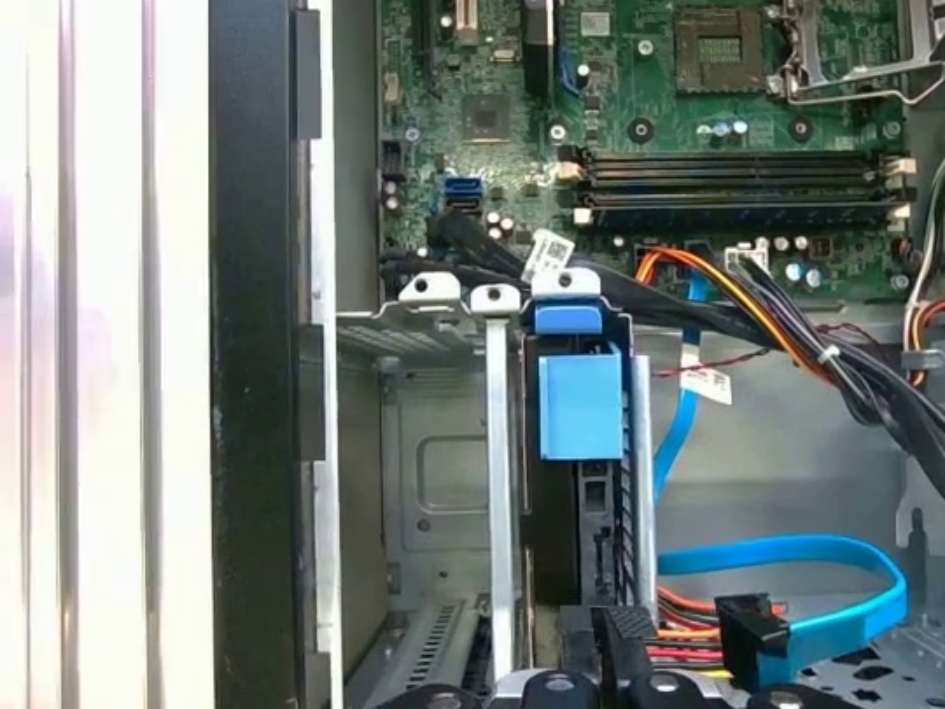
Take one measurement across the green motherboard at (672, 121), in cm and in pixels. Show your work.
Real span ~ 24.2 cm
Endpoints: (382, 121), (902, 121)
Apparent span = 902 - 382 = 520 px
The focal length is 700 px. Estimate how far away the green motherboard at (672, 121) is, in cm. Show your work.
Depth = focal length * real span / apparent span = 700 * 24.2 / 520 = 32.6 cm
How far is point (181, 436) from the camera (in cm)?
15.4
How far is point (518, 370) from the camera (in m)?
0.181
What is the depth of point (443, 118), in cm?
31.7
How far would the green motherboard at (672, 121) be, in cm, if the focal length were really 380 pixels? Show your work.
Depth = focal length * real span / apparent span = 380 * 24.2 / 520 = 17.7 cm
